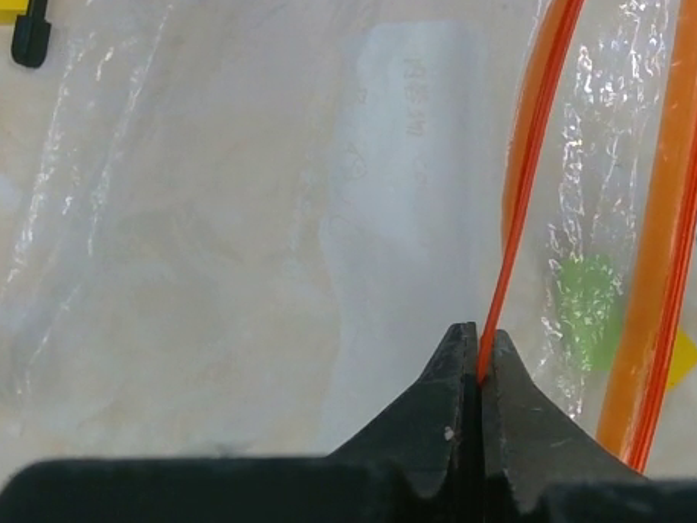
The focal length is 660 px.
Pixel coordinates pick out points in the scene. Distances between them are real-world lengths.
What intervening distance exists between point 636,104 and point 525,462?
1.055 feet

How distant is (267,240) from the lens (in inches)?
12.37

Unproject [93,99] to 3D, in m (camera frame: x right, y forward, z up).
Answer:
(-0.114, 0.328, 0.074)

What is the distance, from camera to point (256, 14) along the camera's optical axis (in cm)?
34.4

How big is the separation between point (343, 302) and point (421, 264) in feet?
0.134

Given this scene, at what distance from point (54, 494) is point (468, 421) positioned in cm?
6.8

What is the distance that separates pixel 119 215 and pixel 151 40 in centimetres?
8.9

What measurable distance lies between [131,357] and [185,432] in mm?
39

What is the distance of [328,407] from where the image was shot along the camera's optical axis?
0.970 ft

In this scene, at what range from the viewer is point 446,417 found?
0.301ft

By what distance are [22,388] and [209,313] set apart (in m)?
0.077

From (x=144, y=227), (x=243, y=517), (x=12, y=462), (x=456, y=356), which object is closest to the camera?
(x=243, y=517)

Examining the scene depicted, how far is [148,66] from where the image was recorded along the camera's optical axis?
334 mm

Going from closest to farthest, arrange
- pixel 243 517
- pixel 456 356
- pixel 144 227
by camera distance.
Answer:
pixel 243 517 < pixel 456 356 < pixel 144 227

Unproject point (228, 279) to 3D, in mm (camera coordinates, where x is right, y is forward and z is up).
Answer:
(-52, 309, -8)

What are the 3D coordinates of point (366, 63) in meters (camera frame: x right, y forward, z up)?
(0.010, 0.340, 0.101)

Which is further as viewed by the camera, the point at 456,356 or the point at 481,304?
the point at 481,304

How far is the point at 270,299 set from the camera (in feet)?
1.008

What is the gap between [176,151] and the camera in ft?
1.062

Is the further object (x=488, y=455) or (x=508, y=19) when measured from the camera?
(x=508, y=19)

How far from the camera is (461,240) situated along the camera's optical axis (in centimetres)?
31.8

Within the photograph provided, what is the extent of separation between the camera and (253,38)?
34.1 centimetres

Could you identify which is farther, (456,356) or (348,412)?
(348,412)
